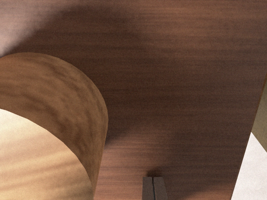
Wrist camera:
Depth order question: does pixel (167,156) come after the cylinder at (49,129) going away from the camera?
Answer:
yep
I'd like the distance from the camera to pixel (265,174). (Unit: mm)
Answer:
976
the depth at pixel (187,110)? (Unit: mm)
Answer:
86
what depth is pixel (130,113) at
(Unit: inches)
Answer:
3.4
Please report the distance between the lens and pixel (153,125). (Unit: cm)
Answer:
8.9
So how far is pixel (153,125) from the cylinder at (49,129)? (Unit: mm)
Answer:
48
